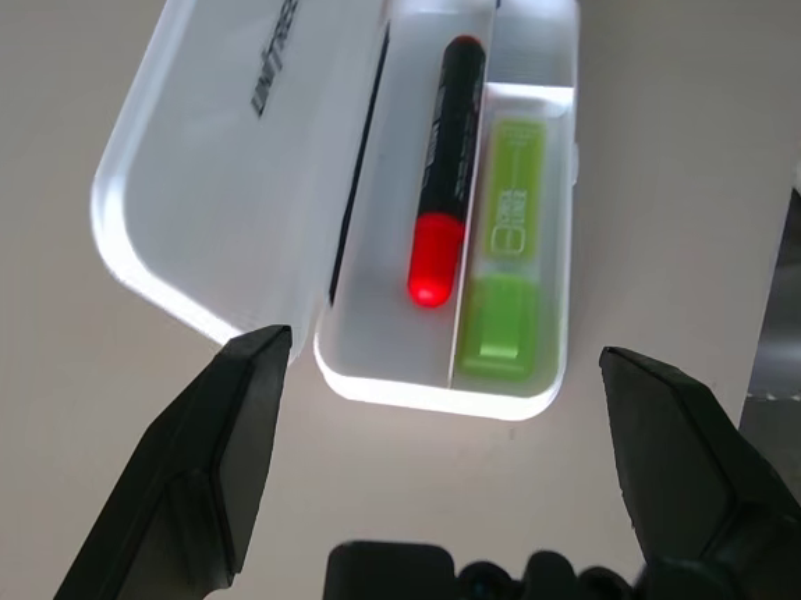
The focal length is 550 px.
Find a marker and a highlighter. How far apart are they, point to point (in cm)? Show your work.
Marker: pixel (445, 181), depth ≈ 20.3 cm
Highlighter: pixel (510, 249), depth ≈ 19.7 cm
Gap across the image ≈ 3.5 cm
Depth gap = 20.3 − 19.7 = 0.6 cm
Distance = √(gap across the image² + depth gap²) = √(3.5² + 0.6²) = 3.6 cm
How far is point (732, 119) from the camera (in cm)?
22.9
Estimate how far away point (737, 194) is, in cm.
21.4
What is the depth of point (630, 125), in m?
0.233
